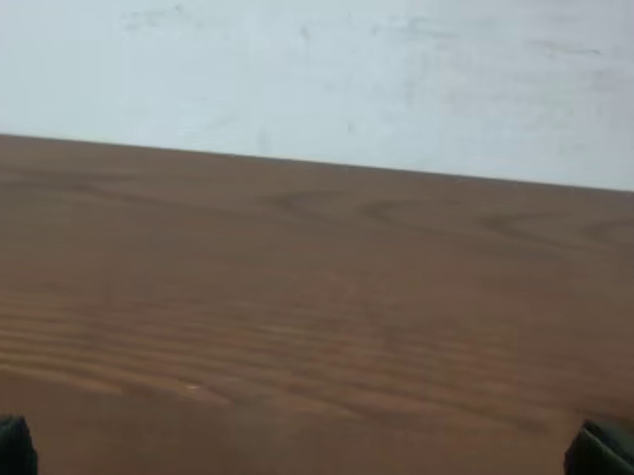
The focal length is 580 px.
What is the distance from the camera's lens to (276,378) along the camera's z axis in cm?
34.1

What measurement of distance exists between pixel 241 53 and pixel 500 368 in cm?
38.9

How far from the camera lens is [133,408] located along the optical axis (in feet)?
1.018

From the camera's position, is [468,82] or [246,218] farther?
[468,82]

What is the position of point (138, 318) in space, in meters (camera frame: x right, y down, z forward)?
(-0.120, 0.054, 0.378)

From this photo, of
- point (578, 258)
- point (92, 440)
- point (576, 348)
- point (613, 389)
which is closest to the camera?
point (92, 440)

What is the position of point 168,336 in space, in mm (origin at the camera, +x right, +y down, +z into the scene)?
(-96, 64, 365)

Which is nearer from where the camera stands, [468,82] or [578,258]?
[578,258]

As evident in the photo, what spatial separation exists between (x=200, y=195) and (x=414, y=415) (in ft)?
1.003

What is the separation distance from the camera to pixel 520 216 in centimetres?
55.7

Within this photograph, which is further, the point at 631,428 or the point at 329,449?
the point at 631,428

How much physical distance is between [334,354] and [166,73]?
36.9 cm

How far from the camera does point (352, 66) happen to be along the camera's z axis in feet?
1.888

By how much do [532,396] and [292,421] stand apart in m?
0.147

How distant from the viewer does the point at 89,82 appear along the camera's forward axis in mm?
596

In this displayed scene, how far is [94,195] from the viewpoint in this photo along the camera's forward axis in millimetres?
523

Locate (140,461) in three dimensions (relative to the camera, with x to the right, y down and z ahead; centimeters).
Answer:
(-8.9, 11.2, 28.1)

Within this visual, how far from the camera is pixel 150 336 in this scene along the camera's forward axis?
36.4cm

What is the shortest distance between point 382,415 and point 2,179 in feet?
1.408

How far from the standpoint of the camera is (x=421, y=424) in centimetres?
32.1

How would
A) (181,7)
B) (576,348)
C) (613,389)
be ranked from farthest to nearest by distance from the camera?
(181,7) > (576,348) > (613,389)

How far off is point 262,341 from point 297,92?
310mm

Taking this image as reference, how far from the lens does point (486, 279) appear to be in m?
0.457
